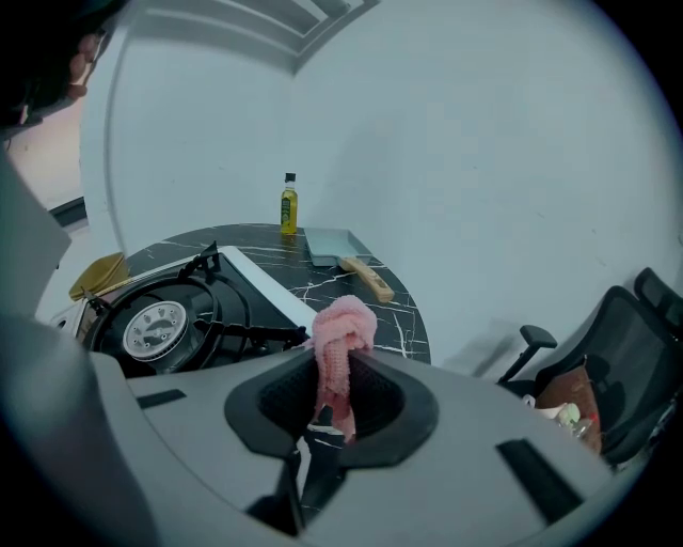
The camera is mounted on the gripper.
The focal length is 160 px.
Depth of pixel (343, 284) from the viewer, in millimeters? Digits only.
346

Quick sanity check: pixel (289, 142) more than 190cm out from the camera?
no

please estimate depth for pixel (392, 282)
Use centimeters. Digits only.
38.4

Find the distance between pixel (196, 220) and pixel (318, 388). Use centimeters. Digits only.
95.1

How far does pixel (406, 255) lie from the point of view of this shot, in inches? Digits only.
26.6

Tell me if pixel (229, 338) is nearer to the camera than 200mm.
yes

